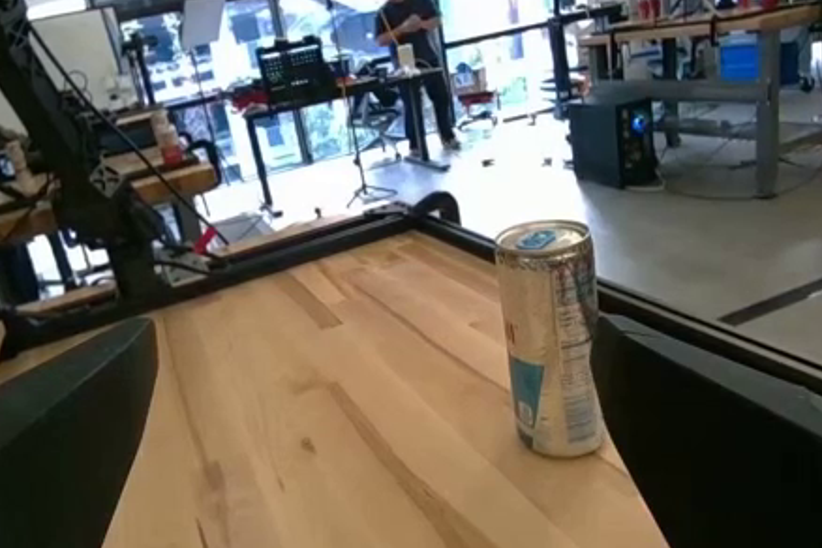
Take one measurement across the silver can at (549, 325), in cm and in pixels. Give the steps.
Actual span ≈ 14.0 cm
Edge pixels: (541, 221), (561, 457)
Apparent span = √((561 − 541)² + (457 − 221)²) = 237 px
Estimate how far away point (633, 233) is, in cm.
278.6
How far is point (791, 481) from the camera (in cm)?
6.5
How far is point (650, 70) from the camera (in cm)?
366.1
